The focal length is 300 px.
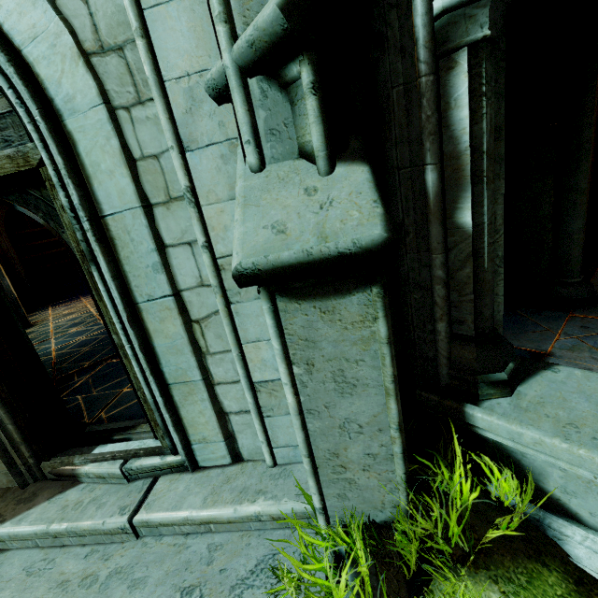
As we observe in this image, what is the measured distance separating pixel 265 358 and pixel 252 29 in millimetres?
1897

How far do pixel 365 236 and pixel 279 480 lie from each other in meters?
2.24

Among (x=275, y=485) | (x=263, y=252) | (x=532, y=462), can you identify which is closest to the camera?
(x=263, y=252)

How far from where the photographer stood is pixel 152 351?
94.3 inches

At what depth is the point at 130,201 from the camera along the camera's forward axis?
79.5 inches

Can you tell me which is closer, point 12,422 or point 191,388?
point 191,388

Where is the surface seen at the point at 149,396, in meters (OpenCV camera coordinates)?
(-1.28, 0.83, 2.56)

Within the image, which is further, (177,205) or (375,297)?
(177,205)

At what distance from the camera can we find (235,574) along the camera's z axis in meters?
2.05

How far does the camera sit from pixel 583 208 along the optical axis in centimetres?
347

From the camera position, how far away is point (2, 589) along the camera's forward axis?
7.55ft

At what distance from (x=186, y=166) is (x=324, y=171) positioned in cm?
99

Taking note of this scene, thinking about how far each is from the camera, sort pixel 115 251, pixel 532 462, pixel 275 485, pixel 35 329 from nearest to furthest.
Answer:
pixel 532 462 < pixel 115 251 < pixel 275 485 < pixel 35 329

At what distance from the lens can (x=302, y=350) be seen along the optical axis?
59.8 inches

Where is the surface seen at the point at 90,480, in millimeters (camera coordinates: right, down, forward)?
(-2026, 1763, 2900)

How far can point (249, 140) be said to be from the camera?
145 centimetres

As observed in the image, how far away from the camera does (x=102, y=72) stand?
1.81m

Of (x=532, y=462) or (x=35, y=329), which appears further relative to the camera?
(x=35, y=329)

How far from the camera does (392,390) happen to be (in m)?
1.52

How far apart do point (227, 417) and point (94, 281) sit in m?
1.53

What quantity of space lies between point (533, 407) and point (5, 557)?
429 centimetres

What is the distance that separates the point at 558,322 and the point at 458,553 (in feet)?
10.0

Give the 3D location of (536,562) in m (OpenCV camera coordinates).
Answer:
(1.27, 1.41, 1.60)
